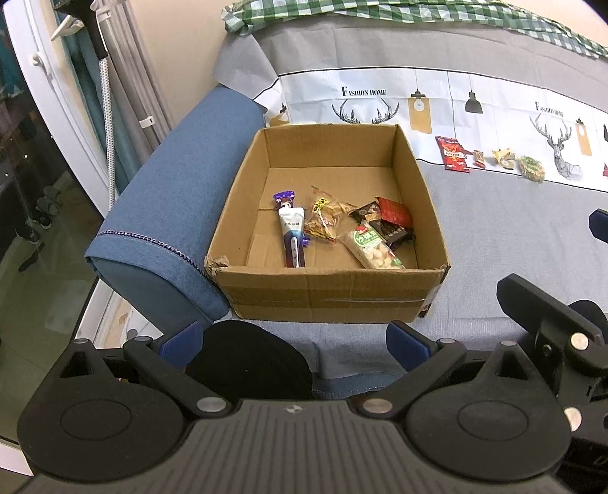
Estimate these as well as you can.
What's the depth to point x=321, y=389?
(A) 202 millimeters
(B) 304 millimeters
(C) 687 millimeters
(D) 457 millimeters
(D)

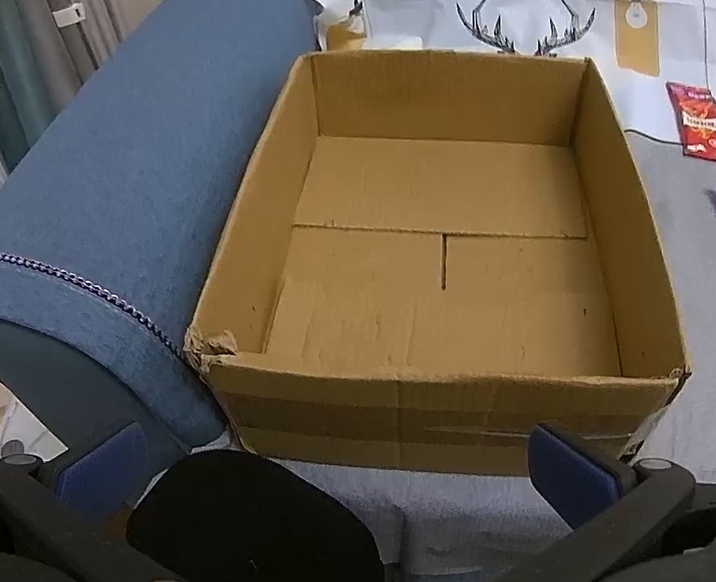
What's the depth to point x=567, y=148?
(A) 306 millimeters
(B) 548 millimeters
(B)

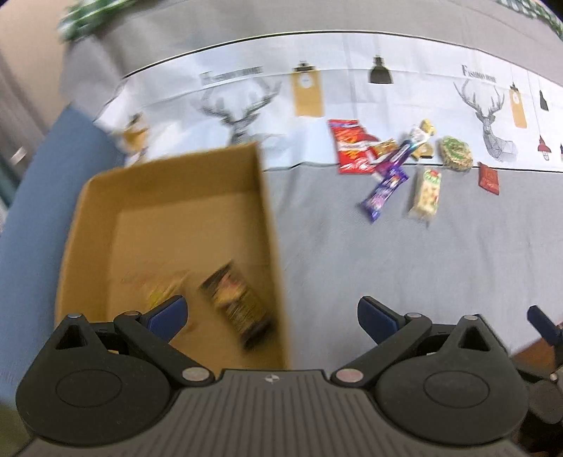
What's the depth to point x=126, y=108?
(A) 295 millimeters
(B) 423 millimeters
(B)

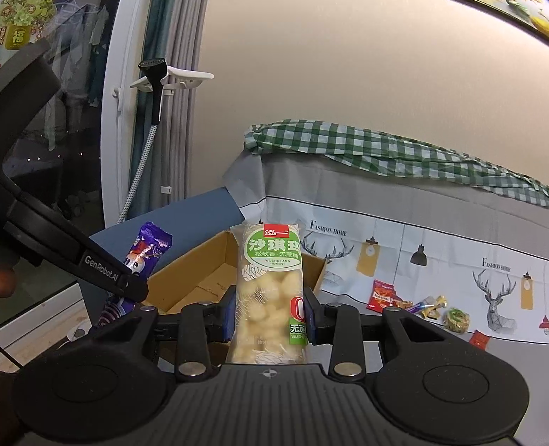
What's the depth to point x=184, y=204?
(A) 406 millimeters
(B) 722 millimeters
(B)

